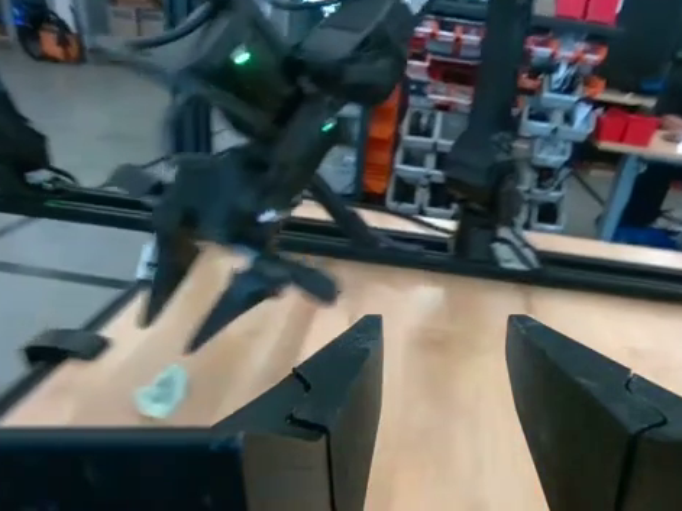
- How far am I from the packet, measured at the fingertips?
(A) 33 centimetres (B) 56 centimetres
- A
